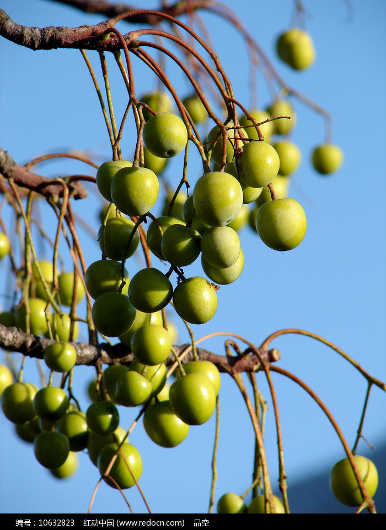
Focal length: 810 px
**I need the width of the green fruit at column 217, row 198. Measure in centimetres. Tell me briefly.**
It measures about 1.4 centimeters.

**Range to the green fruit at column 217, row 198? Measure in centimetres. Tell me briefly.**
Roughly 23.4 centimeters from the viewpoint.

